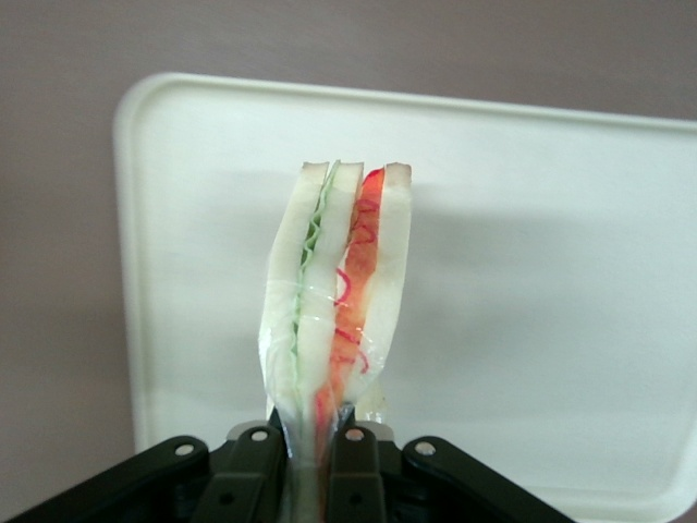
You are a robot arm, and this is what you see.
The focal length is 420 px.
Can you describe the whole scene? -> A black two-fingered gripper reaches in from the bottom of the view, holding a sandwich in clear wrapping, with white bread and green and orange-red layers of filling. Behind it is a pale, round-cornered tray on a plain grey-brown surface.
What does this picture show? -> A black gripper holds a wrapped sandwich over a white tray with rounded corners.
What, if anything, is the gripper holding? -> It is holding a sandwich in clear plastic wrap.
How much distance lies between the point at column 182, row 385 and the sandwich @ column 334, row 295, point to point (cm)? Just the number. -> 18.6
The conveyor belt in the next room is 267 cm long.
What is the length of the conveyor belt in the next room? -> The conveyor belt is 267 cm long.
